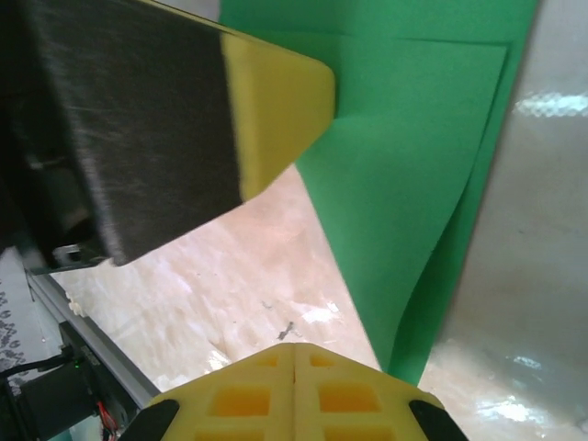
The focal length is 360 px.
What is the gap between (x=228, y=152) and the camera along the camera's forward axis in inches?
2.79

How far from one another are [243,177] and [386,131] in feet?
0.14

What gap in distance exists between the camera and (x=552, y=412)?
0.08 m

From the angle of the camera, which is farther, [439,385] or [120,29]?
[439,385]

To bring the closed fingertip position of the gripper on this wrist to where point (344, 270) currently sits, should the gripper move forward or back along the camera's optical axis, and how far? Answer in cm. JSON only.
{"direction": "forward", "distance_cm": 2.1}

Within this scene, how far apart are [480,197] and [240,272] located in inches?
4.01

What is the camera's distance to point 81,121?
0.179ft

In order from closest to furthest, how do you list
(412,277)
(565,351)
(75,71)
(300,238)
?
(75,71)
(565,351)
(412,277)
(300,238)

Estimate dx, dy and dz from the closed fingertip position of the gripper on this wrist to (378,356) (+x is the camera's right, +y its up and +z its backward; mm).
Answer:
(26, -6, -19)

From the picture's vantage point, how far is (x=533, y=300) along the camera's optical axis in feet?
0.26

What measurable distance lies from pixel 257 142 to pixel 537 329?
0.243ft

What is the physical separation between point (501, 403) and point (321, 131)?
0.08 meters

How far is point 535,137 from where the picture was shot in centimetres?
7.1

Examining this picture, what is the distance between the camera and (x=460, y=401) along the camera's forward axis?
0.10 m

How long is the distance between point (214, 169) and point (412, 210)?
0.171 feet

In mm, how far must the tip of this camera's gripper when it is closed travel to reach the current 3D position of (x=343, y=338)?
33

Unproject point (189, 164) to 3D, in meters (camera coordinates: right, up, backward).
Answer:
(-0.019, 0.011, -0.066)

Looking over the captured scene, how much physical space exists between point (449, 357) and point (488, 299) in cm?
2.1

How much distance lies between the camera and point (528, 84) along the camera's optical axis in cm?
7.0

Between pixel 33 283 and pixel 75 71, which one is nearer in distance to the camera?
pixel 75 71

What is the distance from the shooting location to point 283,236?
13.1cm

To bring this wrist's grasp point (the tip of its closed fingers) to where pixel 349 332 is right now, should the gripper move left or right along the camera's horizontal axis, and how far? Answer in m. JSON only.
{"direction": "right", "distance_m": 0.018}

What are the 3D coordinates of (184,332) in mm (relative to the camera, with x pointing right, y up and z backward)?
(-65, -63, -211)

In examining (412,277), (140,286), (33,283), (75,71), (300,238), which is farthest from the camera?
(33,283)

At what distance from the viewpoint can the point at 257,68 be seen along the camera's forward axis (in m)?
0.07

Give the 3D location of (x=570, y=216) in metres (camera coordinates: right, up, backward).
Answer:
(0.054, 0.002, -0.070)

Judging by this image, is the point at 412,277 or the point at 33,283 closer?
the point at 412,277
